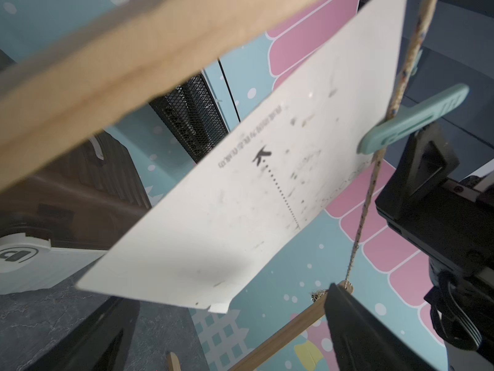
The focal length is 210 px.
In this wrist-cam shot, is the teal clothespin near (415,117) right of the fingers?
yes
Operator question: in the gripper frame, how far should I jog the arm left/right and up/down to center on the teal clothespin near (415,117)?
9.5 cm right, then 6.7 cm up
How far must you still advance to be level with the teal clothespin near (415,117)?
4.5 cm
